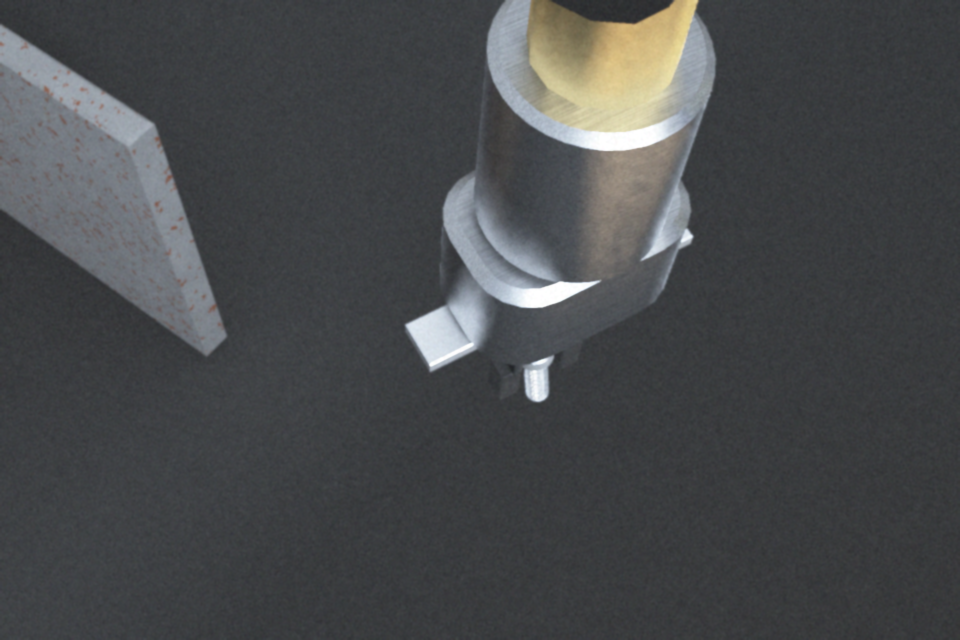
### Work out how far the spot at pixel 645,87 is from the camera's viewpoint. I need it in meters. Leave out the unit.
0.33

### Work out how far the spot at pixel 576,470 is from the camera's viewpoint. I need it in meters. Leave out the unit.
1.49

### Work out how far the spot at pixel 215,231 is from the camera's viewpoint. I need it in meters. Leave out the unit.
1.68

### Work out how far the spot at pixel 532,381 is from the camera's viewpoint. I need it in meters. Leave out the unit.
0.54

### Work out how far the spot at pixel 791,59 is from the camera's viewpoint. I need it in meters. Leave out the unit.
1.82

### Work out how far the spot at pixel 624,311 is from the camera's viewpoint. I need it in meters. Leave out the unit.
0.45

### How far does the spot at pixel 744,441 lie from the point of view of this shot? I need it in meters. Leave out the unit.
1.51

